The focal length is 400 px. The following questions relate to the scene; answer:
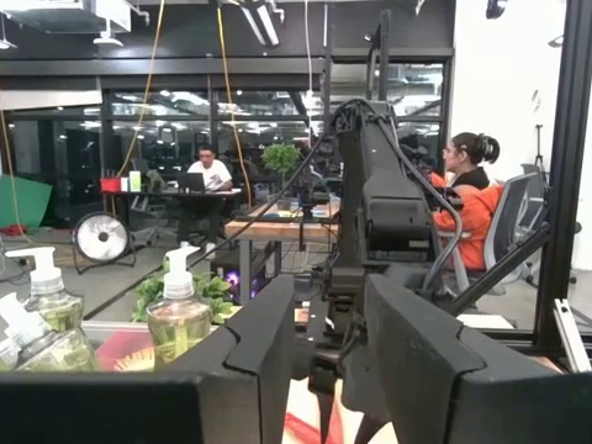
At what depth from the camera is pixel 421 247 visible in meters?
0.378

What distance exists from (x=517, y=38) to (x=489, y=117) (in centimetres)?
76.5

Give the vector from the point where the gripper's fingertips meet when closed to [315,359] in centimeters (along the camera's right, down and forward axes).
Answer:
(1.1, 13.0, 32.5)

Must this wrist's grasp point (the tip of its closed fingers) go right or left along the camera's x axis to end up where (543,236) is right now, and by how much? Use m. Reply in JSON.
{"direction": "right", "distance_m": 0.401}

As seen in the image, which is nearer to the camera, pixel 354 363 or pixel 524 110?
pixel 354 363

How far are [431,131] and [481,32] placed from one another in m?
1.090

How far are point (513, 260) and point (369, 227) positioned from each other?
419mm

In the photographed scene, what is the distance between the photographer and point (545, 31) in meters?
3.705

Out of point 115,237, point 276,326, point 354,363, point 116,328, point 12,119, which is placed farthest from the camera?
point 12,119

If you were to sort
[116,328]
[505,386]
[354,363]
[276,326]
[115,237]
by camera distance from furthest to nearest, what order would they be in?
[115,237] > [116,328] > [354,363] > [276,326] > [505,386]

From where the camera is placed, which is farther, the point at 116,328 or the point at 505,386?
the point at 116,328

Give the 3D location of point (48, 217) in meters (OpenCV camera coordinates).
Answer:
(-3.205, -0.056, 5.136)

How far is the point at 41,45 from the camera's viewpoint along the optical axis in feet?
15.621

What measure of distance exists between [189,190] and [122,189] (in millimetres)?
726

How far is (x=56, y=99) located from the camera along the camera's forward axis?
4873mm

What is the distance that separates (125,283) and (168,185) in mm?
1208

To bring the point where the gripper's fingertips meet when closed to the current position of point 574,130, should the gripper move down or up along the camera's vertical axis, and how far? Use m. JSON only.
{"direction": "up", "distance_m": 0.165}

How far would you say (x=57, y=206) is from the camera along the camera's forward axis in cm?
510.2

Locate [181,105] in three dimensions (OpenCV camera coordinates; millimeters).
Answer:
(-1358, -1387, 4752)

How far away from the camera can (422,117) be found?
460.4 centimetres

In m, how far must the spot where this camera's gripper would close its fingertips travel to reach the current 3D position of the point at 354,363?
0.294

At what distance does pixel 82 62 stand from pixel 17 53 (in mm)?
825

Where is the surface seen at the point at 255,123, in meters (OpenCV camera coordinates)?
(-0.474, -1.157, 4.727)

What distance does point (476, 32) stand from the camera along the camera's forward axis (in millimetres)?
4040

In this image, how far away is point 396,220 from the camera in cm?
38.2

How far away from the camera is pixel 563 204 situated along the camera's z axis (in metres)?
0.643
